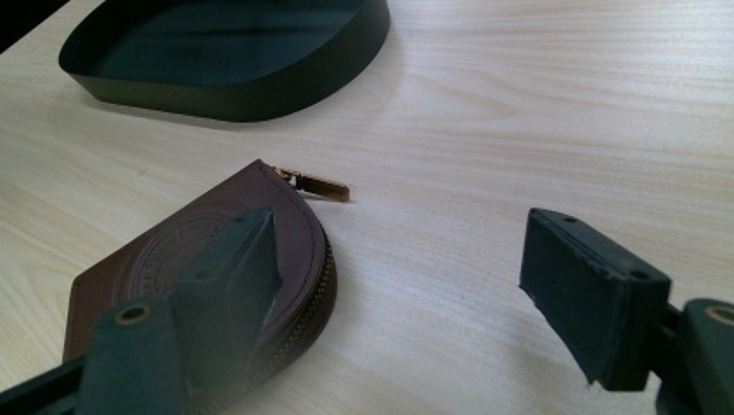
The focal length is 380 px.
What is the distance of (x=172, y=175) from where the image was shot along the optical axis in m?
0.228

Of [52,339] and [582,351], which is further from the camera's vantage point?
[52,339]

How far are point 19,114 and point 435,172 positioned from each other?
38.6 cm

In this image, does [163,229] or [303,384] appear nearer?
[303,384]

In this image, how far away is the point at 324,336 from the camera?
0.147 meters

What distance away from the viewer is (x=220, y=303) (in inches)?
2.62

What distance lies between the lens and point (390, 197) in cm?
17.4

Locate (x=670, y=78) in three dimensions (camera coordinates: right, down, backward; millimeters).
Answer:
(136, -57, -166)

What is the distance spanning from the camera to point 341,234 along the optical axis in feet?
0.560

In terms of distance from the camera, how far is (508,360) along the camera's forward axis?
0.125 m

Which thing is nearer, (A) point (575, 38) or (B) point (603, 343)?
(B) point (603, 343)

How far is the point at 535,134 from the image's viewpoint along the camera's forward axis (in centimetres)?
17.1

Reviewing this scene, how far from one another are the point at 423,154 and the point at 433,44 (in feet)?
0.283

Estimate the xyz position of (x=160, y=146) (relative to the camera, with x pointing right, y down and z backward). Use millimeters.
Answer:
(-137, -40, -248)

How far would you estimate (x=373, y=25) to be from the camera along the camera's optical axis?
0.226 m

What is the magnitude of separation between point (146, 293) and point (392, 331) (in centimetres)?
9.4

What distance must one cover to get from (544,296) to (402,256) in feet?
0.240
